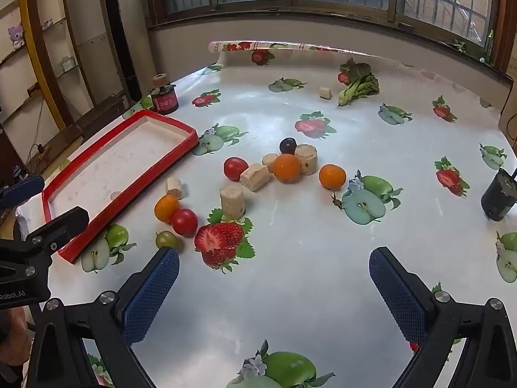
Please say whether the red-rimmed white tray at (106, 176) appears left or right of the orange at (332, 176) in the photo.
left
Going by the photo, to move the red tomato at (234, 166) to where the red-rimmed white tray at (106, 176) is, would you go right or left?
left
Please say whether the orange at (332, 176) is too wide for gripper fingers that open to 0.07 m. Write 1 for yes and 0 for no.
0
